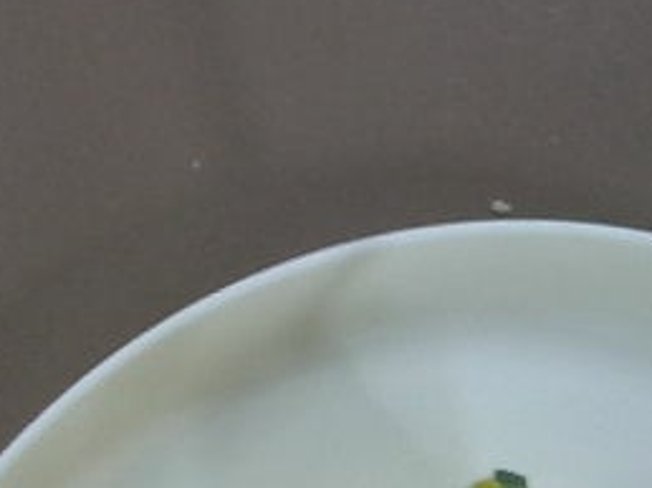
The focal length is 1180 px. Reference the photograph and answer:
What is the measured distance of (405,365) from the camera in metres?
0.17

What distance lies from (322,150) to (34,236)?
4.4 cm

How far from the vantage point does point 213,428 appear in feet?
0.54

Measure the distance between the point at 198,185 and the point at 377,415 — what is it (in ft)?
0.14

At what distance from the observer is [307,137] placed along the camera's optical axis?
17.5cm

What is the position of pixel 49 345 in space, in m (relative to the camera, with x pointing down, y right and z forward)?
(0.015, -0.040, 0.170)

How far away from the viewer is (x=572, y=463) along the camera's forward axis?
0.17 m

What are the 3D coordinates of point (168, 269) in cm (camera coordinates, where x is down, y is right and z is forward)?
(0.4, -2.3, 17.2)

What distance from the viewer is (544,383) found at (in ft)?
0.56

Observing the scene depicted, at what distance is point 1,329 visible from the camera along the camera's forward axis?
0.555 ft

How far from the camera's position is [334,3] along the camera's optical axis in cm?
17.8

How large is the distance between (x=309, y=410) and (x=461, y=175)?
0.138 feet

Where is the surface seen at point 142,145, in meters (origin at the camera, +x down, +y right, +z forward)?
(-0.015, -0.027, 0.173)

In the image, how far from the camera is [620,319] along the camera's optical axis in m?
0.17

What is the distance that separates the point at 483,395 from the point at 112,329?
55 mm

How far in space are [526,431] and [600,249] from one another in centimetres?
2.9

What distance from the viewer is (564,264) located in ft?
0.54

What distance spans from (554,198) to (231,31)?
0.06 metres
